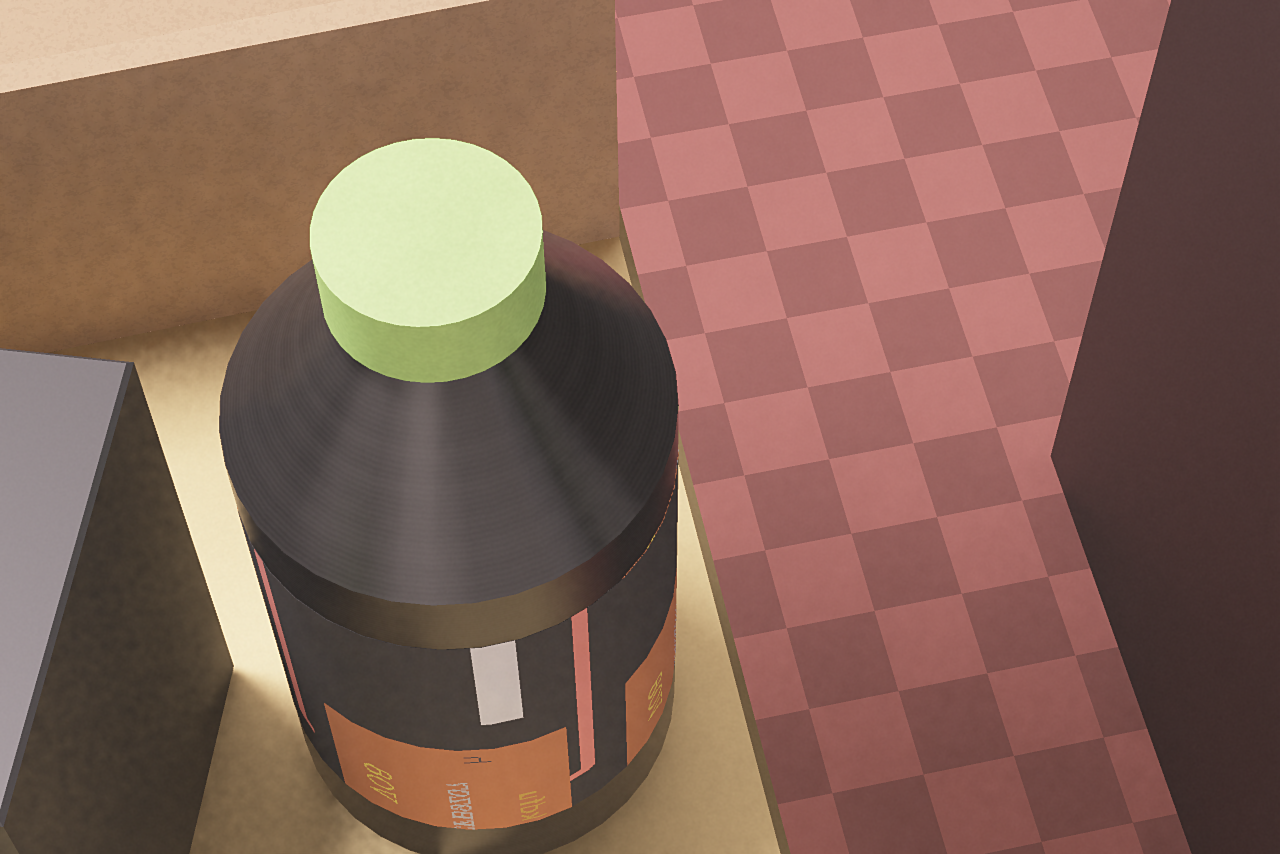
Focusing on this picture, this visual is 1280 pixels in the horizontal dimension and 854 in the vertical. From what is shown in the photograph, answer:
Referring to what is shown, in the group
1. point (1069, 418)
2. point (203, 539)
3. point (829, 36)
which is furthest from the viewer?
point (829, 36)

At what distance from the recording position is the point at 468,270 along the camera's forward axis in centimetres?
31.4

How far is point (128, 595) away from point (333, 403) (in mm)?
54

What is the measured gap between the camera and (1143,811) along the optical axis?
1.37m

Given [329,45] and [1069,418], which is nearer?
[329,45]

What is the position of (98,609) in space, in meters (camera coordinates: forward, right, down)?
(0.346, -0.076, 0.026)

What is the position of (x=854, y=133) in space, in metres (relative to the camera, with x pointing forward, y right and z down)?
(1.626, 0.141, -0.194)

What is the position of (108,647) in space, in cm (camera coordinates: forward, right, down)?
(35.4, -7.6, 3.2)

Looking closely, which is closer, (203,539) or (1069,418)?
(203,539)

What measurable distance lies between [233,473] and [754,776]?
0.399 ft

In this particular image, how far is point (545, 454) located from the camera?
332mm

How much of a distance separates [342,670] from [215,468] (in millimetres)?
104

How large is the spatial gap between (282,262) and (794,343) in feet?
3.57

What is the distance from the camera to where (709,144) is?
1.62 metres

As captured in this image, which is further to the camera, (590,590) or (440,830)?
(440,830)

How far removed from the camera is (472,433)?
0.33 m

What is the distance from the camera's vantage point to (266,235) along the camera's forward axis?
45.6cm

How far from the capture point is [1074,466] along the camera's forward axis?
1.45 metres

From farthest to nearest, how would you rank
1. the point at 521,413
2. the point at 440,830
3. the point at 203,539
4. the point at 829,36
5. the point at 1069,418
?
the point at 829,36
the point at 1069,418
the point at 203,539
the point at 440,830
the point at 521,413

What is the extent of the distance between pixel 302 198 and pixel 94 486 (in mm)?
122

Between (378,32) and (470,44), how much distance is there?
0.056 feet

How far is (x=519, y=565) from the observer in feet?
1.10

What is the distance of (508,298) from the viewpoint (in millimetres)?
313
